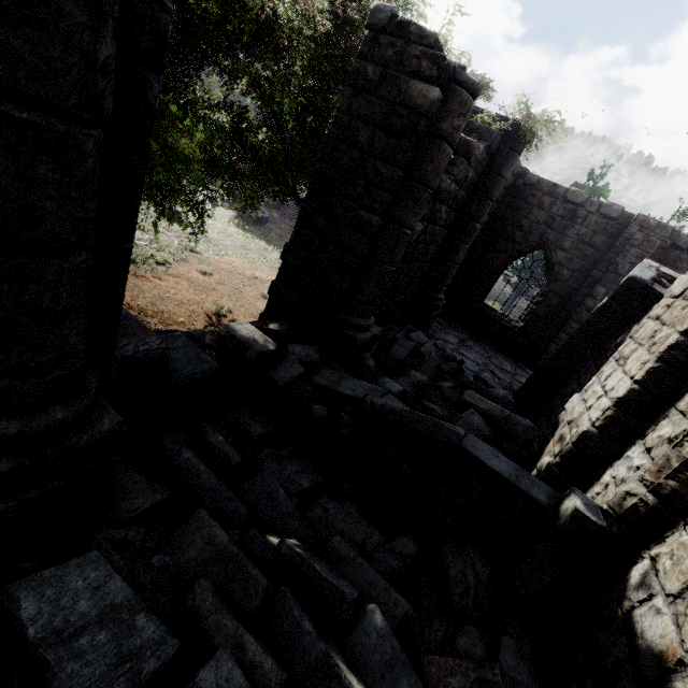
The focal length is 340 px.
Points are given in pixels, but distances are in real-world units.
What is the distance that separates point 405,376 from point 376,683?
15.1 ft

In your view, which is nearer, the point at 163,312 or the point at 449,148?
the point at 449,148

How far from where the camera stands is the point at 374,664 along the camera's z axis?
2.42 m

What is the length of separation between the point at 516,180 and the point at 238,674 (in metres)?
14.9

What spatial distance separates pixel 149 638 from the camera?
1.77 meters

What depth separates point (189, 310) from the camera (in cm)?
821

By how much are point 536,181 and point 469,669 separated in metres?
14.2

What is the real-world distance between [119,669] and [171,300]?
774 centimetres

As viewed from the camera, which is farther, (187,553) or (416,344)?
(416,344)

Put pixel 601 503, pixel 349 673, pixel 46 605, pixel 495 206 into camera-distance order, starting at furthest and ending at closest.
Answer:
1. pixel 495 206
2. pixel 601 503
3. pixel 349 673
4. pixel 46 605

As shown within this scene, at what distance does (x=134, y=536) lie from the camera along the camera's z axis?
8.54ft

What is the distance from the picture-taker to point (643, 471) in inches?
128

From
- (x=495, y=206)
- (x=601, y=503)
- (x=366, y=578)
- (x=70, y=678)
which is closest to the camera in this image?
(x=70, y=678)

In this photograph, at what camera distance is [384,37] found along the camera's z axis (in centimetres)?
443

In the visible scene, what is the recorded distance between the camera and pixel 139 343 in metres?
3.24

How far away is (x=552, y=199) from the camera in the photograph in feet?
40.4

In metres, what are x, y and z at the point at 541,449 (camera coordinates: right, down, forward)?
(2.94, 1.58, 5.13)

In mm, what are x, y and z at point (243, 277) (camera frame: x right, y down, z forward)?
(-3406, -2240, 11656)

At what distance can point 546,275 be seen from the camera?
42.5ft

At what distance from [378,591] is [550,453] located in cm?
303

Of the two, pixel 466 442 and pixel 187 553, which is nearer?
pixel 187 553

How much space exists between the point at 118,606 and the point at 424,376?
5.41m

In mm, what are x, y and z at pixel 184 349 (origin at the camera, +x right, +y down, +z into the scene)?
(-1947, 72, 4195)
